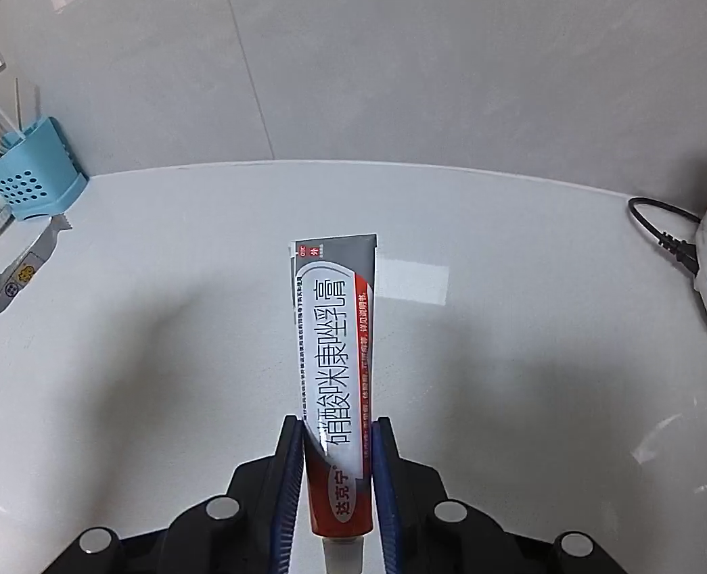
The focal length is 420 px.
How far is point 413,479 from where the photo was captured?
0.283 feet

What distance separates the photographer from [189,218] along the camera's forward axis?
0.43m

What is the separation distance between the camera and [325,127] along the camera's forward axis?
0.42m

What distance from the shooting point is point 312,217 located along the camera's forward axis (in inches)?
15.64

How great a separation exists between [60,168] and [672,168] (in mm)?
767

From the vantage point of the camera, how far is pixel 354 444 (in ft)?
0.37

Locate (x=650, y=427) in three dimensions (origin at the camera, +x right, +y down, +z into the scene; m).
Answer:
(0.215, 0.094, 0.231)

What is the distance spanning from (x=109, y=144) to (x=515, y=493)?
23.93 inches

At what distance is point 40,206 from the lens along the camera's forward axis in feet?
1.61

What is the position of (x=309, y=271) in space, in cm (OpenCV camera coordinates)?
(-1.4, -0.5, 12.9)

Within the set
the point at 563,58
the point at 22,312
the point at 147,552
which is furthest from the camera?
the point at 22,312

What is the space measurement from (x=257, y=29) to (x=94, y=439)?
394mm

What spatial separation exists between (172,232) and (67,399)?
206 millimetres

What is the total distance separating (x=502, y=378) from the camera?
0.27 m

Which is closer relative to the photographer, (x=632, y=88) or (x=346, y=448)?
(x=346, y=448)

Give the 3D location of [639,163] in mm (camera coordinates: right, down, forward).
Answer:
(292, -135, 343)

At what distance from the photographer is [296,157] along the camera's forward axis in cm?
45.9

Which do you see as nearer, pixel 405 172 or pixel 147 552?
pixel 147 552

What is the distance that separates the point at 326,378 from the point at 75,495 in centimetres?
28.0

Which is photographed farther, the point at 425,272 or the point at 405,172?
the point at 405,172

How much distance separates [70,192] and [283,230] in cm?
37.7

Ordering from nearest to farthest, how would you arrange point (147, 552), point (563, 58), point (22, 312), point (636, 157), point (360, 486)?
1. point (147, 552)
2. point (360, 486)
3. point (563, 58)
4. point (636, 157)
5. point (22, 312)

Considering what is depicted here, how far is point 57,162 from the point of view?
471mm
